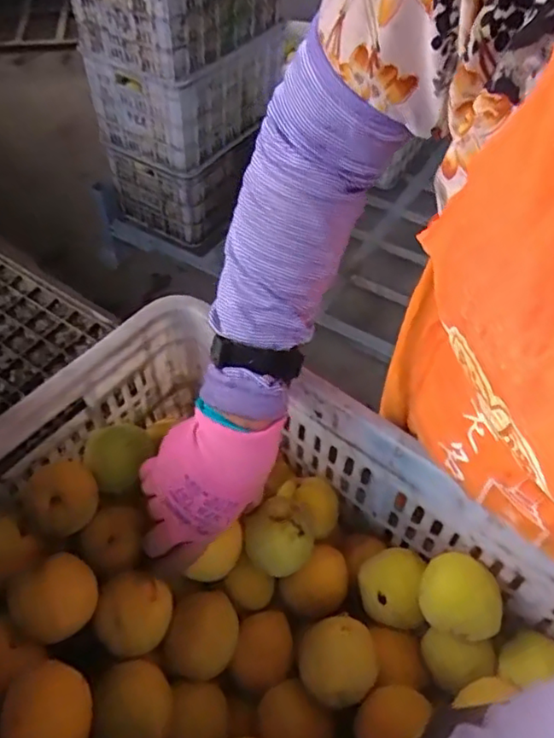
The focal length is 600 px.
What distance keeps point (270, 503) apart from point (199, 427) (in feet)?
0.35

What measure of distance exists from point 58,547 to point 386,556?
0.896 feet

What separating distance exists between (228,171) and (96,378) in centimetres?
139.0

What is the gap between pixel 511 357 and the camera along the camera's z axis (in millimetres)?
278

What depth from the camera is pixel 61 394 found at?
1.719 feet

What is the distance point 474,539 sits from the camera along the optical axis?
19.39 inches

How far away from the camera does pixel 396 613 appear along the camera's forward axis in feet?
1.72

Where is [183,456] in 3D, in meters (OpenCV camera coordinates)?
(-0.071, 0.065, 0.473)

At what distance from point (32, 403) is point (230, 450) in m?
0.18

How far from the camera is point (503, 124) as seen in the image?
24.9 centimetres

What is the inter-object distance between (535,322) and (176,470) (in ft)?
0.98

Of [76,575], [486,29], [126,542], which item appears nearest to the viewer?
[486,29]

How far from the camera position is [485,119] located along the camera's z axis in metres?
0.26

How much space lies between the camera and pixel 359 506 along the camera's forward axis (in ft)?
1.92

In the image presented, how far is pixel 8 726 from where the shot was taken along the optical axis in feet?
1.43

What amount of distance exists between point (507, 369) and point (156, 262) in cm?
190.0

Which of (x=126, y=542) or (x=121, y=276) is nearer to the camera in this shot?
(x=126, y=542)

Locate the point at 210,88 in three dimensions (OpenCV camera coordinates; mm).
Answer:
(-178, -747, 1535)

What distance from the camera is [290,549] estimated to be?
51.8 cm

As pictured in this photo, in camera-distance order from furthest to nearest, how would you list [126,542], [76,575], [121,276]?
[121,276], [126,542], [76,575]

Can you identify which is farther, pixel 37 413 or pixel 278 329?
pixel 37 413

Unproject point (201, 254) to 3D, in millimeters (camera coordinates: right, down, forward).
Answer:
(-235, -355, 1841)
